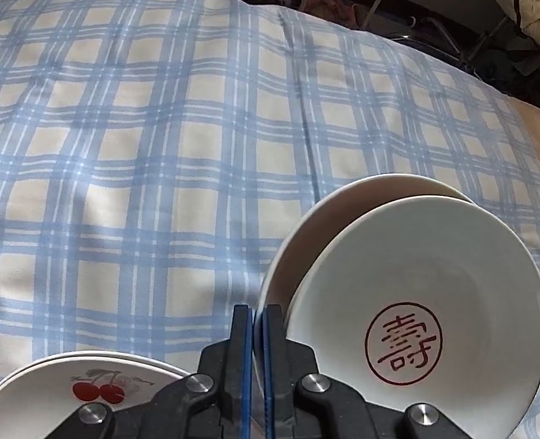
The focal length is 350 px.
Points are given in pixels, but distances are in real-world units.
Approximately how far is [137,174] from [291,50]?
19.1 cm

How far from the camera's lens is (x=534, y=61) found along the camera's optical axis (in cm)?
92.6

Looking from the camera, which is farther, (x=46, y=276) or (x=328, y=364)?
(x=46, y=276)

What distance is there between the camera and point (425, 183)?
0.146 metres

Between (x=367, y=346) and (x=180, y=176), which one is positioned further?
(x=180, y=176)

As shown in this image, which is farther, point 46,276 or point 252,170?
point 252,170

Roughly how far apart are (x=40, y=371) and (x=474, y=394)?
0.690 ft

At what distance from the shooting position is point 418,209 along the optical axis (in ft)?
0.419

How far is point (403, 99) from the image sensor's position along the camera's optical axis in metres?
0.310

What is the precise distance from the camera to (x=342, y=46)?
0.319 m

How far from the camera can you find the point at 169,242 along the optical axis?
0.199 meters

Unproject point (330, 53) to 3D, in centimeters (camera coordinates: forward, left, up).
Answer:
(30.9, -6.0, 16.3)

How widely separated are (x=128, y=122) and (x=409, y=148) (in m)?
0.232

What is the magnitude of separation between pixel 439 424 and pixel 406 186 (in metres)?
0.107

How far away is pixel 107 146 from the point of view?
0.710 ft

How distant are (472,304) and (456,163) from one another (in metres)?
0.202

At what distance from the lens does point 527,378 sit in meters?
0.114

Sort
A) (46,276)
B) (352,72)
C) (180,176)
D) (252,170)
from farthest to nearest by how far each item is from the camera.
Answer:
(352,72), (252,170), (180,176), (46,276)

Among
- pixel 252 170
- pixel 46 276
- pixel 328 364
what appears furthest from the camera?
pixel 252 170

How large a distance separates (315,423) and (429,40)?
137.6 centimetres

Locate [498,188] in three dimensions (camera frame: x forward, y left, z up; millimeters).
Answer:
(301, -236, 33)

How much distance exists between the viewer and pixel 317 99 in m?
0.284

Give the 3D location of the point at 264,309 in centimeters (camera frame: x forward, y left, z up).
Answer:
(11.6, 0.2, -3.1)
